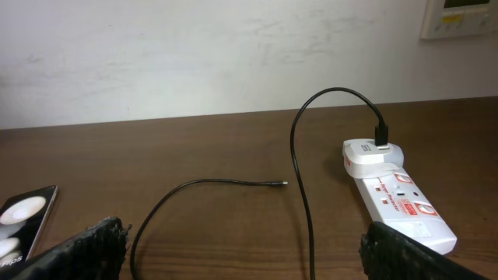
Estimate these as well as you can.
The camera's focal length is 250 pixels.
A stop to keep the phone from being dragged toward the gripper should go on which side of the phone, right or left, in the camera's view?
Right
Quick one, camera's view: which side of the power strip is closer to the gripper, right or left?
Left
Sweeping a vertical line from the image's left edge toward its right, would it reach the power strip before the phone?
No
